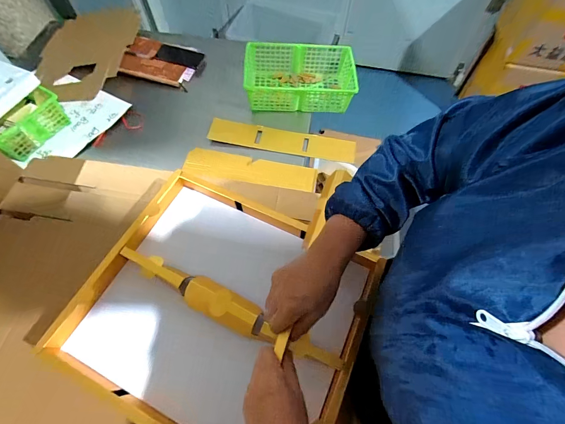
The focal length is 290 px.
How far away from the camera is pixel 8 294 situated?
563 millimetres

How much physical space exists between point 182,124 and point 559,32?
64.29 inches

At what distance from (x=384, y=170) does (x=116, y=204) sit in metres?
0.583

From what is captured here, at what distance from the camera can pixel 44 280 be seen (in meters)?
0.582

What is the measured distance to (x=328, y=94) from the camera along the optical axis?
2.787ft

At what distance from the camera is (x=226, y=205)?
1.962 ft

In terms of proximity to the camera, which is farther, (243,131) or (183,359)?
(243,131)

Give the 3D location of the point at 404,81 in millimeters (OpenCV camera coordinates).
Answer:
(804, -858, 1896)

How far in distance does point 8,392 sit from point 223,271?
1.352 ft

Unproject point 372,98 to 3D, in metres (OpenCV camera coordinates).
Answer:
(0.574, -0.728, 1.843)

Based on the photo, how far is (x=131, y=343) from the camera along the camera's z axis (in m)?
0.485

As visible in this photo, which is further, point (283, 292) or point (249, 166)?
point (249, 166)

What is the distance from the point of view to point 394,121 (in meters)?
1.828

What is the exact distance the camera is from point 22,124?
75.3cm

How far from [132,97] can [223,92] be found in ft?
0.922

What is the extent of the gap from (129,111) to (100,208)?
1.298ft

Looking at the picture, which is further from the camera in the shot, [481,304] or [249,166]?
[249,166]

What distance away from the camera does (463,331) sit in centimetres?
21.9

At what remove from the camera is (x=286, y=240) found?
575mm

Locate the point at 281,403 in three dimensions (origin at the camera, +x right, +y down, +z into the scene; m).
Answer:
(-0.001, 0.202, 0.302)

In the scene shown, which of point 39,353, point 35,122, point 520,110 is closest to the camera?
point 520,110

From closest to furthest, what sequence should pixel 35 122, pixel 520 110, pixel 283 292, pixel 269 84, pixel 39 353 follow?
pixel 520 110 → pixel 283 292 → pixel 39 353 → pixel 35 122 → pixel 269 84

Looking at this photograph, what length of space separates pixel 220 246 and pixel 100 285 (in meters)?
0.215
